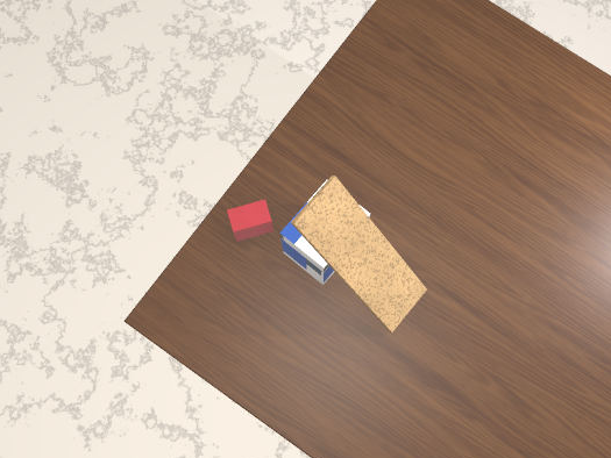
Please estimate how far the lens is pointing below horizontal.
About 73 degrees.
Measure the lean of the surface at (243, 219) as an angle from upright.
About 90 degrees.
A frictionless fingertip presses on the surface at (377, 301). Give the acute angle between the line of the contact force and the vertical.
About 42 degrees.
